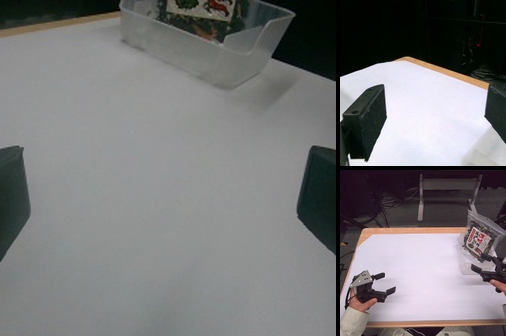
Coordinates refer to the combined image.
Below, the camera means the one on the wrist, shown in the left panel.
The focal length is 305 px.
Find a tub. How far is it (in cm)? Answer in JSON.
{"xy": [210, 53], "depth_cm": 40.3}
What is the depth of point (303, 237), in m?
0.239
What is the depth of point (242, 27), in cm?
47.2
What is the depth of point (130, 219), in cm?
22.4
